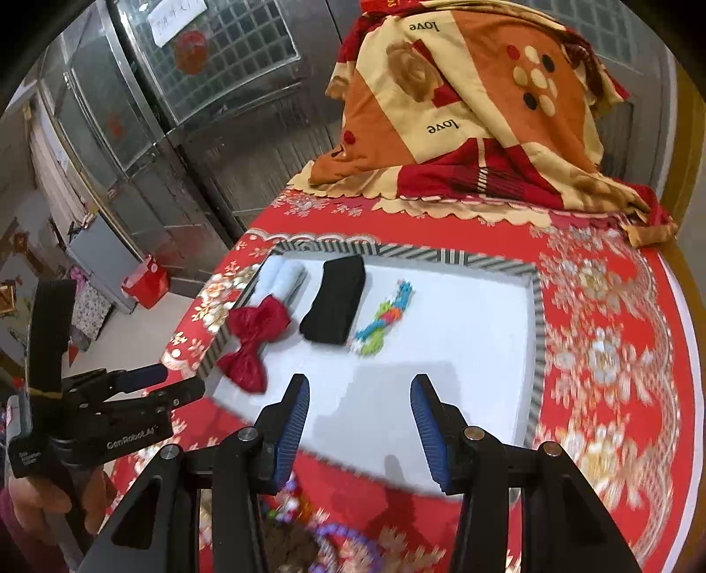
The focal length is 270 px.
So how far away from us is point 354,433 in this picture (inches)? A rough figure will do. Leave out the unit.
9
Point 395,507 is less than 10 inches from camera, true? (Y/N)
Y.
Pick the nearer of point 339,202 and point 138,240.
point 339,202
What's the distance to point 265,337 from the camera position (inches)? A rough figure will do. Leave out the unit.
11
